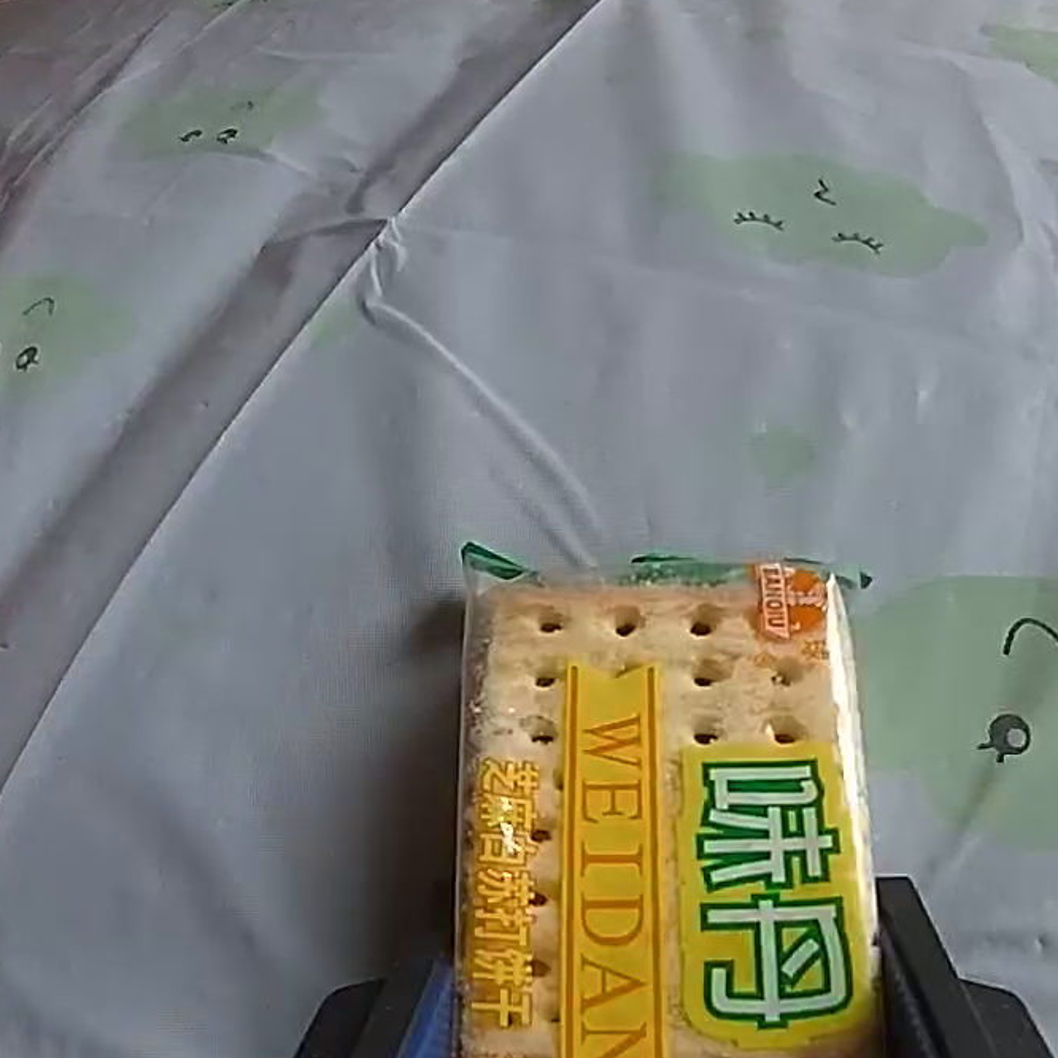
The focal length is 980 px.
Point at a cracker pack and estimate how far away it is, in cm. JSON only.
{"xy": [669, 918], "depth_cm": 10.2}
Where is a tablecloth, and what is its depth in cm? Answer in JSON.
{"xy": [534, 331], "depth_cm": 17.8}
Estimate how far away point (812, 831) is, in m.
0.108
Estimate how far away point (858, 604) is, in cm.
14.6
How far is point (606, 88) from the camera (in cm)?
22.9
